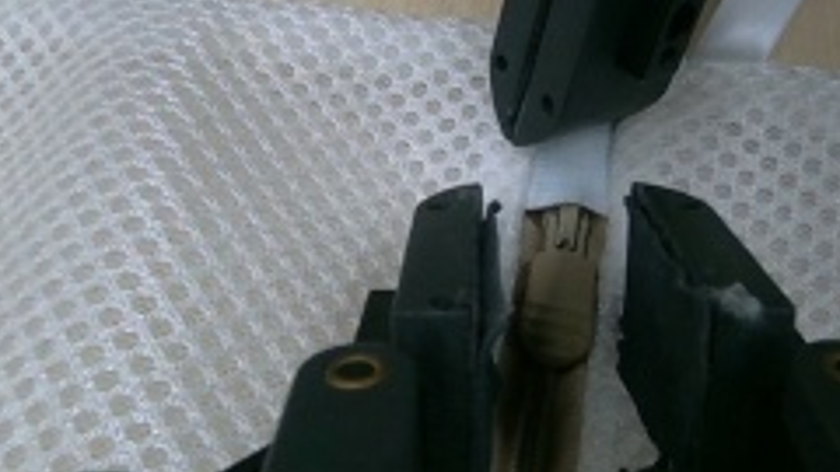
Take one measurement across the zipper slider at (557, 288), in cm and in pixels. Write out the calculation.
Real size ~ 2.4 cm
Edges: (549, 369), (566, 205)
Apparent size = sqrt((566 - 549)**2 + (369 - 205)**2) = 165 px
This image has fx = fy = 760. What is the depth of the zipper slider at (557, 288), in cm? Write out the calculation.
Distance from the camera = focal length * real size / apparent size = 760 * 2.4 / 165 = 11.1 cm
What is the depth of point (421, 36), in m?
0.127
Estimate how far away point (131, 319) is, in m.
0.106
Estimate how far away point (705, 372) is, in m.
0.068
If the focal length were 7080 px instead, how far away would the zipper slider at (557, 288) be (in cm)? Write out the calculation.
Distance from the camera = focal length * real size / apparent size = 7080 * 2.4 / 165 = 103.0 cm
